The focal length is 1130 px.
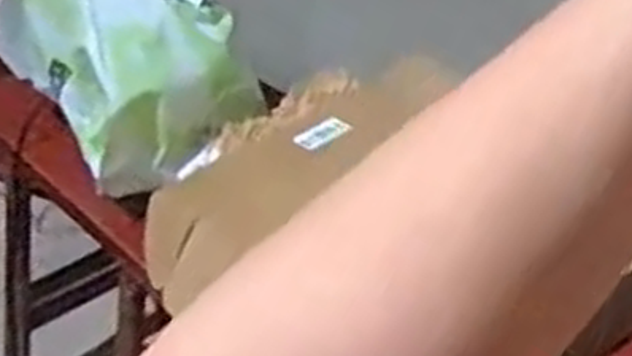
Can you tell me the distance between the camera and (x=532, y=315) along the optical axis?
26.9 cm

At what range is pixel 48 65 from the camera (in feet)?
4.559

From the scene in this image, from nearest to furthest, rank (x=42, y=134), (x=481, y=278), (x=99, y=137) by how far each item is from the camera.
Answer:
(x=481, y=278)
(x=99, y=137)
(x=42, y=134)

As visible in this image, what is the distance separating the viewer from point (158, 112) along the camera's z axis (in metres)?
1.222

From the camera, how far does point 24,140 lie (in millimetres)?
1429

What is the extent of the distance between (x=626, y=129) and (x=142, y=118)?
38.62 inches

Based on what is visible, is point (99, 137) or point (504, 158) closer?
point (504, 158)

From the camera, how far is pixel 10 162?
1.519m

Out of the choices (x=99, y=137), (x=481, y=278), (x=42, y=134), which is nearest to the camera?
(x=481, y=278)

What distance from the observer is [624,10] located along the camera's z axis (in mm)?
283

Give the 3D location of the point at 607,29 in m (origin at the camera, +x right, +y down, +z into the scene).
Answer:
(0.073, -0.037, 0.282)

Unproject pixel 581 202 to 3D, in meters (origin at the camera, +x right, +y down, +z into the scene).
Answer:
(0.064, 0.006, 0.268)

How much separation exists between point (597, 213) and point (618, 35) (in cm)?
4.6

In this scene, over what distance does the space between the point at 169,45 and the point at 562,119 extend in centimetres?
103.3

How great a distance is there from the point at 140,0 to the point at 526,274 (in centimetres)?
111.5

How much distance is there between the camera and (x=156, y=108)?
1.218 metres

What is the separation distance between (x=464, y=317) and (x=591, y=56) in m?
0.074

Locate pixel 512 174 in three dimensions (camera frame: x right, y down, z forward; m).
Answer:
(0.046, -0.001, 0.266)

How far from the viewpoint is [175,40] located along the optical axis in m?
1.280

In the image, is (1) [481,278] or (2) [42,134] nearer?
(1) [481,278]

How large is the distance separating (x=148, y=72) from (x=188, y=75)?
4.4cm

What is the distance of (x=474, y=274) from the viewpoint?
259mm

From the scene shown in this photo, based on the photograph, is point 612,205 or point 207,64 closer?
point 612,205
